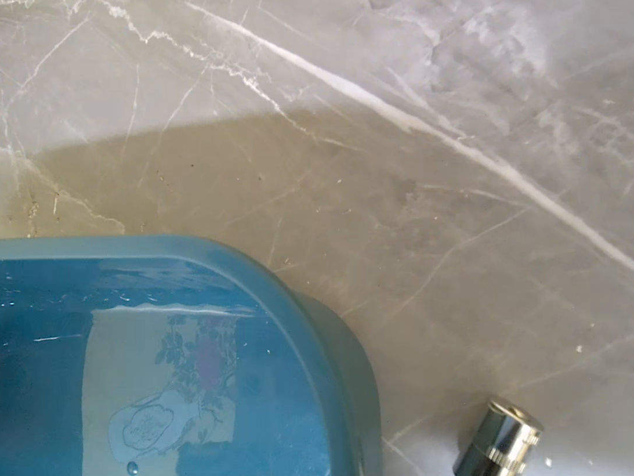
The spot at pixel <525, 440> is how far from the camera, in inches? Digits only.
4.1
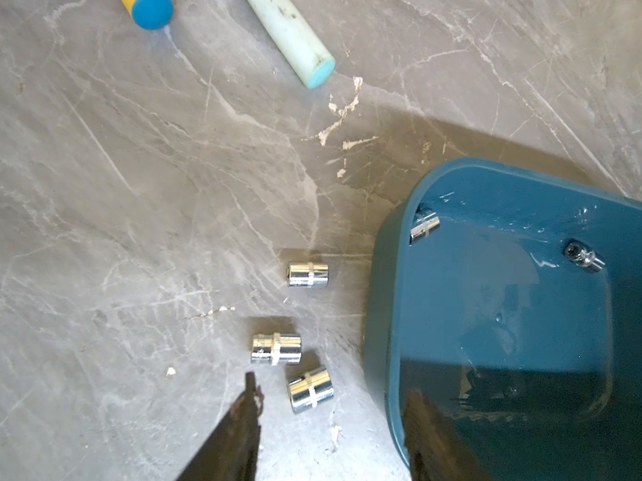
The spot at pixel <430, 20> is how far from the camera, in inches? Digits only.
9.8
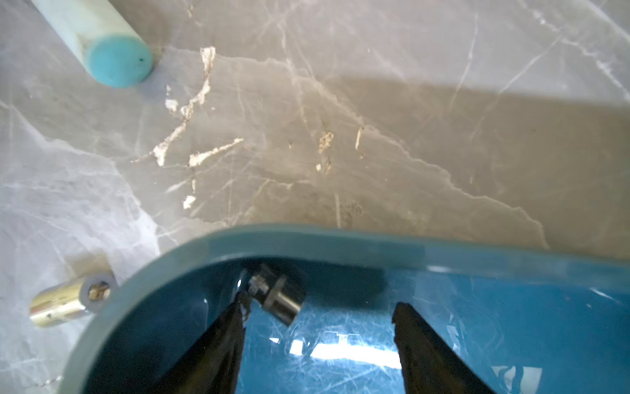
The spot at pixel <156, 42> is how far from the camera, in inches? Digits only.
4.2
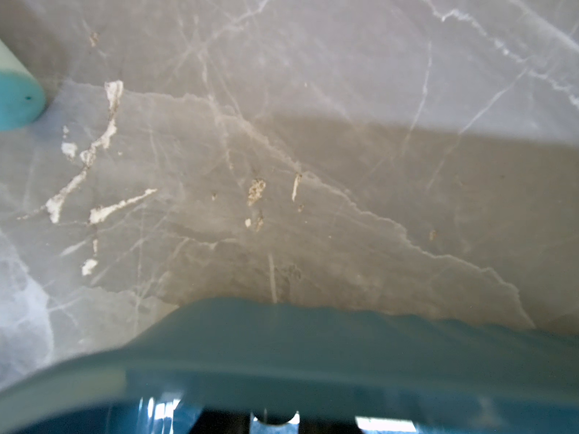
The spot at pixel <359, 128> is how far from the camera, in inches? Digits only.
3.9
